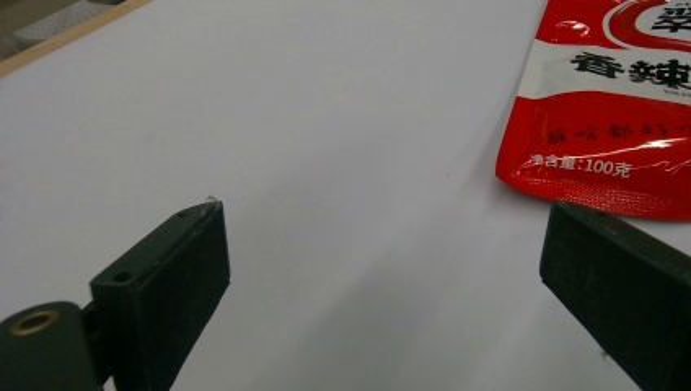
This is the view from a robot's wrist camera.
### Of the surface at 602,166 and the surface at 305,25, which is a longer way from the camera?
the surface at 305,25

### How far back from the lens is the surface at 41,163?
approximately 22.7 centimeters

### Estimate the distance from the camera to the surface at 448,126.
approximately 19.3 centimeters

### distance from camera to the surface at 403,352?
approximately 13.4 centimeters

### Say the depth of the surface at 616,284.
approximately 7.2 centimeters

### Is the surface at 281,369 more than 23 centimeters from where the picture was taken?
no

